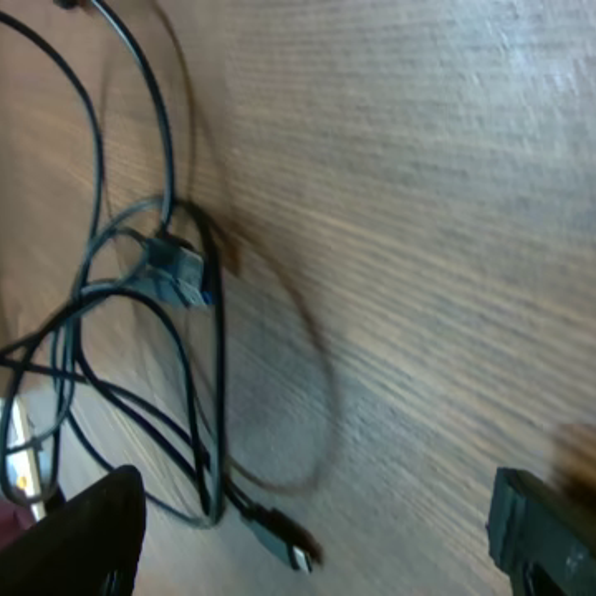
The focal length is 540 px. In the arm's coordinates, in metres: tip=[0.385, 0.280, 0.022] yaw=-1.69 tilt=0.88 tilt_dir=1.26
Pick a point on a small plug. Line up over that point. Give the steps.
Small plug: pixel (282, 535)
Spot straight below the gripper: (448, 429)
Error right in the picture ≈ -0.069 m
Error up in the picture ≈ -0.073 m
Picture right, in the arm's axes = (cos(yaw), sin(yaw)) = (cos(-1.69), sin(-1.69)) = (-0.119, -0.993)
Picture up, in the arm's axes = (-sin(yaw), cos(yaw)) = (0.993, -0.119)
Move = error right × picture right + error up × picture up = -0.069 × (-0.119, -0.993) + (-0.073) × (0.993, -0.119) = (-0.064, 0.077) m
Target = tip + move = (0.385, 0.280) + (-0.064, 0.077) = (0.321, 0.357) m
Length of the move = √((-0.064)² + 0.077²) = 0.100 m
Lined up before moving (within 0.02 m)? 0.100 ≥ 0.02, so no
